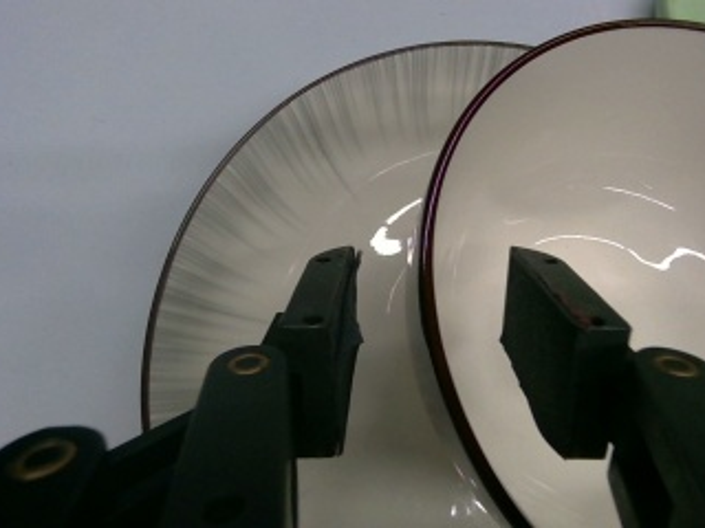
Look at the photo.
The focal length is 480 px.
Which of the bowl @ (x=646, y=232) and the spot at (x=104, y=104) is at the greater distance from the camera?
spot at (x=104, y=104)

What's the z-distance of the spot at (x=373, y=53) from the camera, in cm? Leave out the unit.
17

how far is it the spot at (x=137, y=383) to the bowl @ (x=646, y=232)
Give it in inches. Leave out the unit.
6

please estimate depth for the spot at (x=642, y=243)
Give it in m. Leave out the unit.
0.14

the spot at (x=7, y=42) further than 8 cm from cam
yes

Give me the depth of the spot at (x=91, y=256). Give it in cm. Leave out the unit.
15

